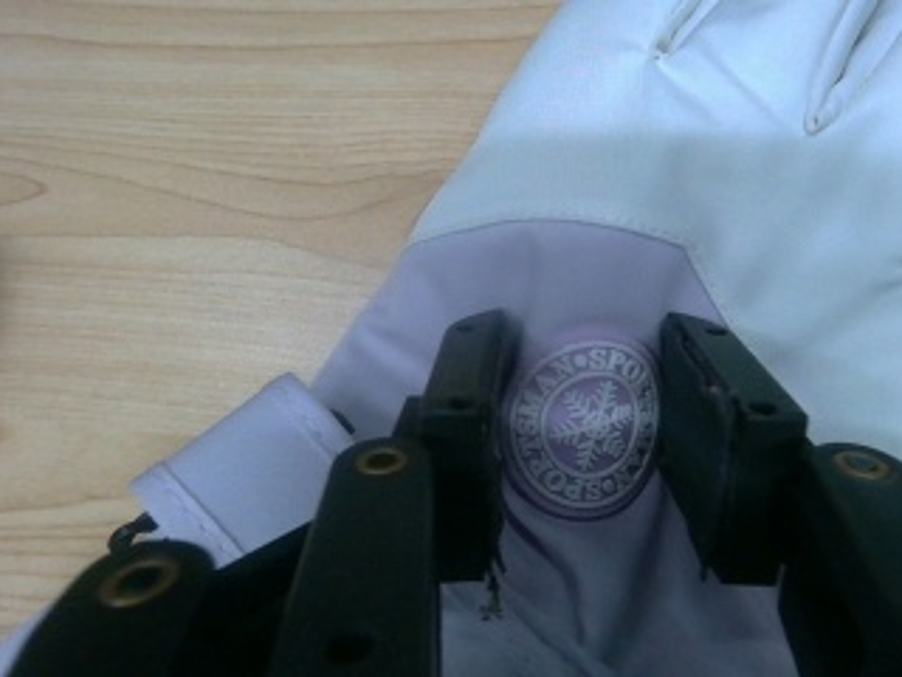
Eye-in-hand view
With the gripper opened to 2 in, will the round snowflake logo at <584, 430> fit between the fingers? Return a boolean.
true
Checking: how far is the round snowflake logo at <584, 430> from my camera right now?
about 9.9 cm
